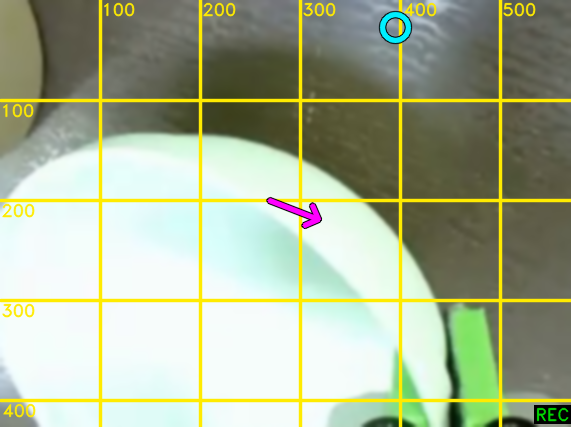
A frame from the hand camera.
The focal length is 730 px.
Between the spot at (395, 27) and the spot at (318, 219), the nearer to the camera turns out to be the spot at (318, 219).
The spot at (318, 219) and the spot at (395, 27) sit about 2.2in from each other.
